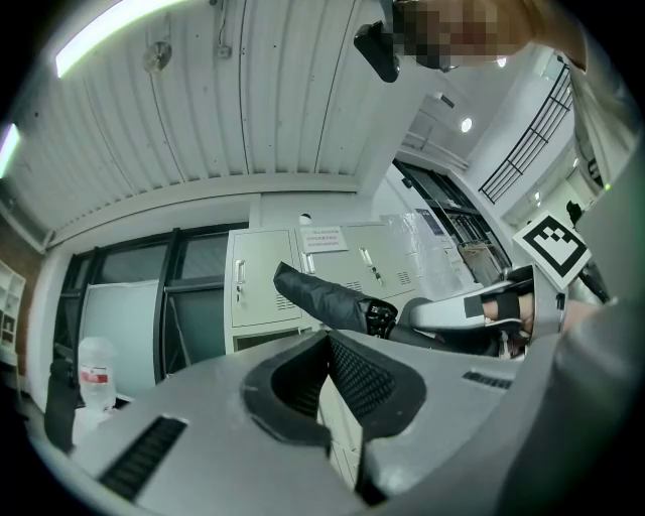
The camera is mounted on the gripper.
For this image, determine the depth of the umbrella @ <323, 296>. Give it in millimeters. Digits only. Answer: 232
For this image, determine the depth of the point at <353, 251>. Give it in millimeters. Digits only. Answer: 745
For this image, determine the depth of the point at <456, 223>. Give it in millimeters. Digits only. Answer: 2859
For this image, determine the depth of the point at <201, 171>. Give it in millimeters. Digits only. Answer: 1203
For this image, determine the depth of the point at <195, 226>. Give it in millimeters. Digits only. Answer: 1419
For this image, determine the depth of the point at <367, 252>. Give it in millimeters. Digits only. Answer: 762
